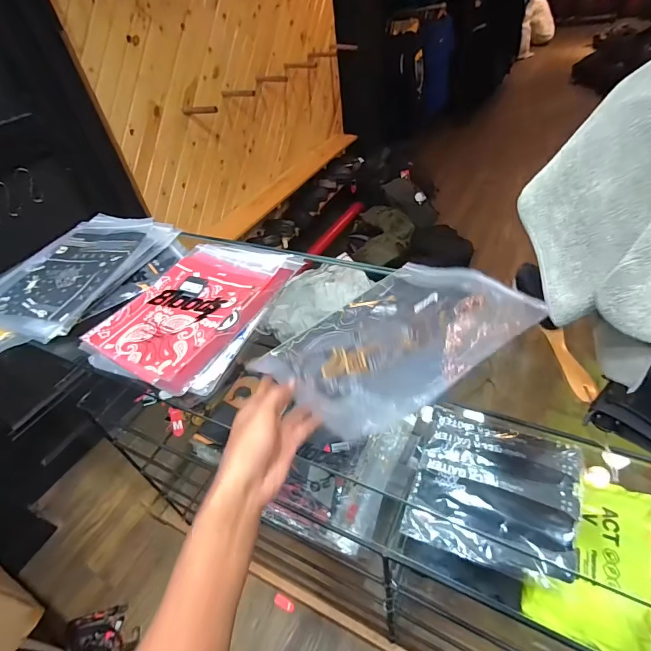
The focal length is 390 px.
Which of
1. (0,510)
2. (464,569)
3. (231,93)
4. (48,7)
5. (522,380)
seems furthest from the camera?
(231,93)

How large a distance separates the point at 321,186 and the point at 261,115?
61.3cm

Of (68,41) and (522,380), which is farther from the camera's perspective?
(522,380)

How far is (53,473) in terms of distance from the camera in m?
1.659

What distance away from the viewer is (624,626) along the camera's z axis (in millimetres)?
629

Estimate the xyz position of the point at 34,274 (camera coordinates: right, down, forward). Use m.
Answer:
(-0.588, -0.104, 0.781)

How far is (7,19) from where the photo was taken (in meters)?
1.214

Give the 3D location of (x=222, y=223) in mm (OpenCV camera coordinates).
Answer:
(-589, -583, 2216)

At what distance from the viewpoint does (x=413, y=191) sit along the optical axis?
2.675 metres

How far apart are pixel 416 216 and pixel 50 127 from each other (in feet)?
6.965

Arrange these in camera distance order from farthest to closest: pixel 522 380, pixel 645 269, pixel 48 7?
pixel 522 380
pixel 48 7
pixel 645 269

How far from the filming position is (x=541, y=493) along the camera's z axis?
642 mm

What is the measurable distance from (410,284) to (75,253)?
0.704 metres

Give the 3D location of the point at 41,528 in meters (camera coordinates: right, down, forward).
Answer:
(-1.157, 0.826, 1.577)

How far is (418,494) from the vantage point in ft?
2.224

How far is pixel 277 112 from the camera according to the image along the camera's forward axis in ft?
7.708

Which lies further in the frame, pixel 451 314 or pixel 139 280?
pixel 139 280

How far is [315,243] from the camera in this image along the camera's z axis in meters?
2.725

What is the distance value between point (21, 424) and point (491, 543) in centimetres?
174.0

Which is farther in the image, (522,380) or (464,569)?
(522,380)

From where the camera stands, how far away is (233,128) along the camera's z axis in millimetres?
2098

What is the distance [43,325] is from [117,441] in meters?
0.537

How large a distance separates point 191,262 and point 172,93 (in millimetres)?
1358
